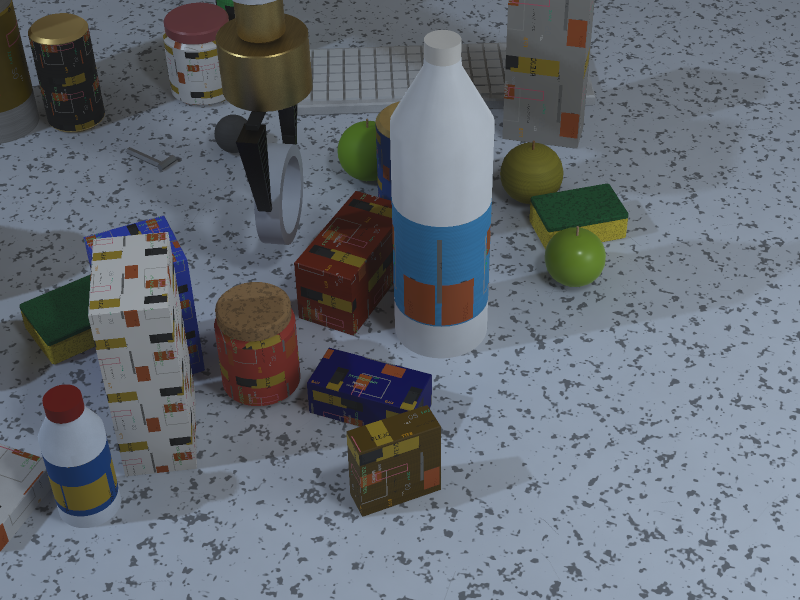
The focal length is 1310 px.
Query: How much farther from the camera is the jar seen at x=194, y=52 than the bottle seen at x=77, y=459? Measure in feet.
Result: 1.6
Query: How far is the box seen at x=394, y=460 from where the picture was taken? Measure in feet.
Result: 3.5
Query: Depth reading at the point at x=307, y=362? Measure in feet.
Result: 4.0
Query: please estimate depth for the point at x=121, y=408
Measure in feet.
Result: 3.5
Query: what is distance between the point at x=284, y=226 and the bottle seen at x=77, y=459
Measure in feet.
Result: 1.2
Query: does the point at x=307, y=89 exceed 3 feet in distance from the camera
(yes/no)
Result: Yes
